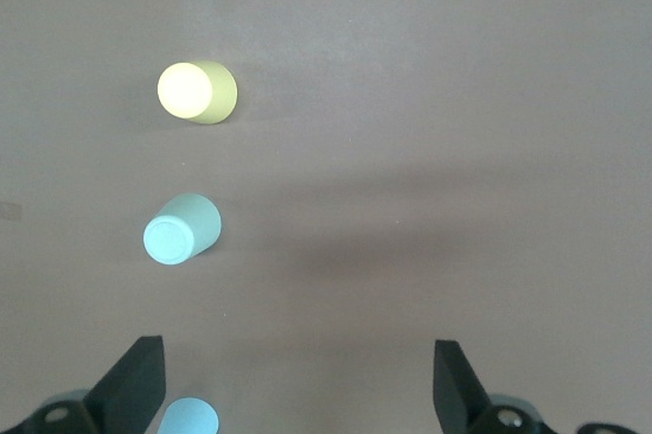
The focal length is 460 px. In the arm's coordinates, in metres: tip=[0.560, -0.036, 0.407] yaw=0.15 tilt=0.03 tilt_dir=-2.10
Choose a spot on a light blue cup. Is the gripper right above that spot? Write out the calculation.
Light blue cup: at (184, 229)
Going straight down, the gripper lands at: (328, 184)
Offset right in the image: about -0.155 m
Offset up in the image: about -0.034 m
Image right, in the arm's axes = (cos(yaw), sin(yaw)) = (cos(0.15), sin(0.15)) = (0.989, 0.149)
Image up, in the arm's axes = (-sin(yaw), cos(yaw)) = (-0.149, 0.989)
Move = offset right * image right + offset up * image up = -0.155 * (0.989, 0.149) + (-0.034) * (-0.149, 0.989) = (-0.148, -0.057) m
New position = tip + move = (0.560, -0.036) + (-0.148, -0.057) = (0.412, -0.093) m
Distance to move = sqrt((-0.148)^2 + (-0.057)^2) = 0.159 m
Lined up (within 0.02 m)? 0.159 >= 0.02, so no
